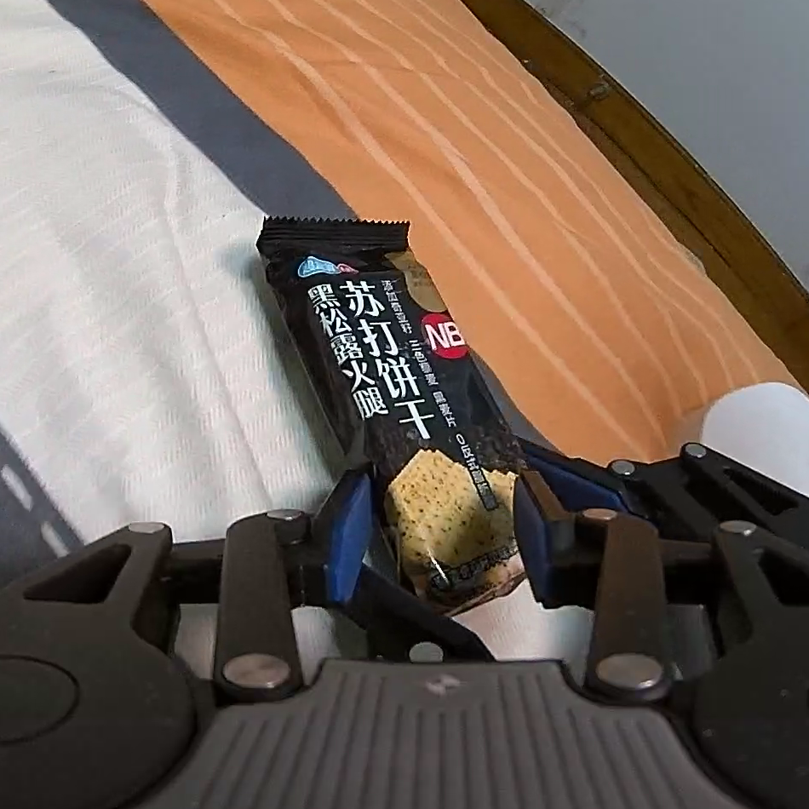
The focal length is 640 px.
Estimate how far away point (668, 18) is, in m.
1.19
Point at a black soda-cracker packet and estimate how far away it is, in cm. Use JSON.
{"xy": [386, 356], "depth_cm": 17.2}
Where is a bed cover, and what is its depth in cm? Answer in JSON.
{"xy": [26, 140], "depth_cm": 18.0}
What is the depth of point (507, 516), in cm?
15.7
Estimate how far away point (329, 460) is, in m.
0.17
